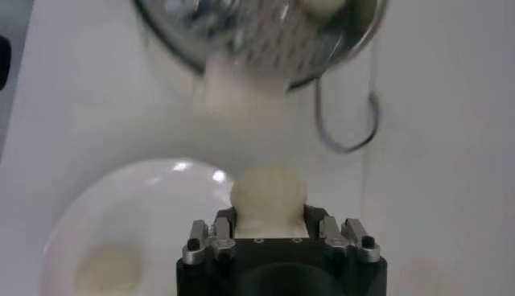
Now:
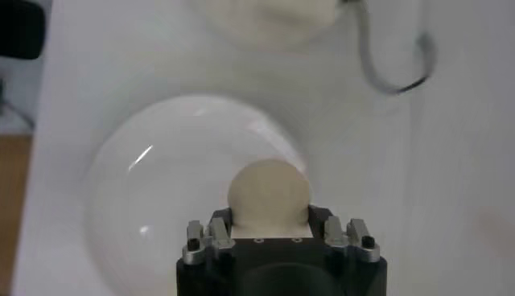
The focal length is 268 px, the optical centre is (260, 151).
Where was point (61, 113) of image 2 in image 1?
[31, 182]
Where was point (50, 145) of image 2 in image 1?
[17, 214]
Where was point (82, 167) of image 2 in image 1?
[50, 235]
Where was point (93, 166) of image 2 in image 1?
[62, 234]
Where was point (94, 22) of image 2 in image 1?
[69, 93]
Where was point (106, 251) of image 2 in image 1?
out of view
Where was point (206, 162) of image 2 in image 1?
[175, 224]
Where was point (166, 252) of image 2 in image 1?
out of view
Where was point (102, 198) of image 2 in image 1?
[69, 265]
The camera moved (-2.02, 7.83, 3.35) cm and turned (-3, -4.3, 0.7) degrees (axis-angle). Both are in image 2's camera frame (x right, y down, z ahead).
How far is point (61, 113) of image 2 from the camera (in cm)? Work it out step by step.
Match in image 1: (31, 182)
Lens distortion: small
Corrected for the turn = (31, 182) rotated by (3, 4.3, -0.7) degrees = (65, 169)
Parallax in y = 169 − 113 = 56 px
Pixels from centre = 169 − 151 = 18 px
Depth = (focal length × move down − pixels from centre × move ahead) / parallax = (268 × 7.83 − 18 × 3.35) / 56 = (2098.44 − 60.3) / 56 = 2038.14 / 56 = 36.4 cm
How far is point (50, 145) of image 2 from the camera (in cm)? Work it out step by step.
Match in image 1: (17, 214)
Lens distortion: small
Corrected for the turn = (17, 214) rotated by (3, 4.3, -0.7) degrees = (54, 199)
Parallax in y = 199 − 145 = 54 px
Pixels from centre = 199 − 151 = 48 px
Depth = (focal length × move down − pixels from centre × move ahead) / parallax = (268 × 7.83 − 48 × 3.35) / 54 = (2098.44 − 160.8) / 54 = 1937.64 / 54 = 35.9 cm
